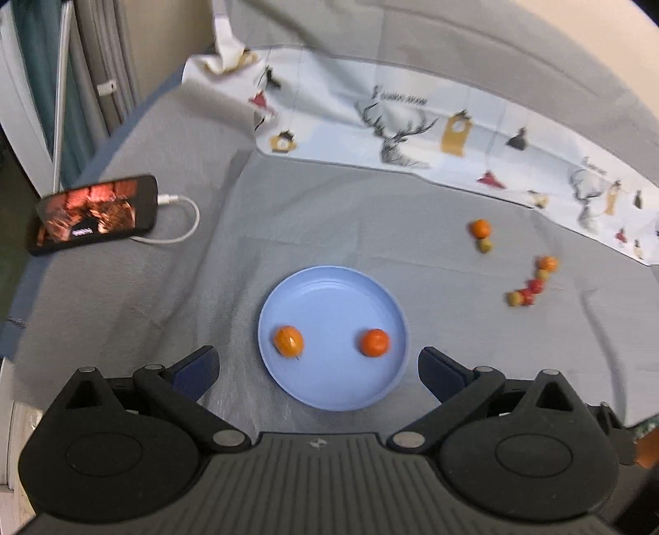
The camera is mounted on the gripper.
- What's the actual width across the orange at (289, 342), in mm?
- ~34 mm
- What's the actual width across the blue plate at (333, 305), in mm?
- ~193 mm
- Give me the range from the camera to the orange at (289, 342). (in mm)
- ~357 mm
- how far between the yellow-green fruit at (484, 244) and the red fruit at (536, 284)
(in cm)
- ~13.5 cm
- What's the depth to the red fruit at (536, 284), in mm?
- ~478 mm
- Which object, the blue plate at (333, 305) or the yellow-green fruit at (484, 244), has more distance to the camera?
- the yellow-green fruit
